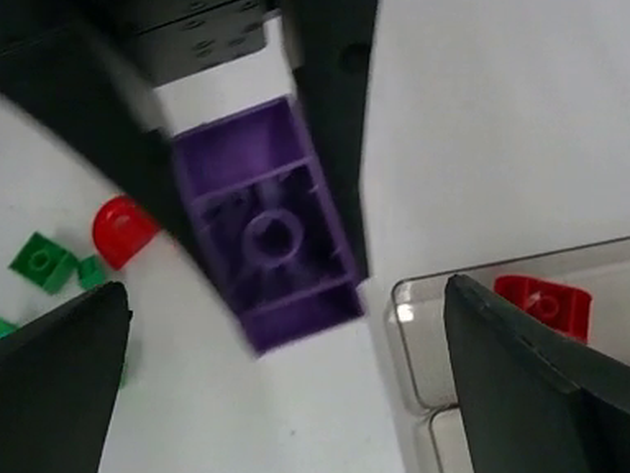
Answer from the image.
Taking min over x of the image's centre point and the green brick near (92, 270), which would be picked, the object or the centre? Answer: The object.
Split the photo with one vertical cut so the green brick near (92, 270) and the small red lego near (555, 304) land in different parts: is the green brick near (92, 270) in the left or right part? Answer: Left.
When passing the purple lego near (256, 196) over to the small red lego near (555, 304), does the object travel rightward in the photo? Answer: Yes.
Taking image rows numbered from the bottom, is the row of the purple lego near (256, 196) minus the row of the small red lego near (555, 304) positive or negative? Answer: Positive.
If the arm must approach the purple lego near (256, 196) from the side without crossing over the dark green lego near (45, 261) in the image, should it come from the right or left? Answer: Right.
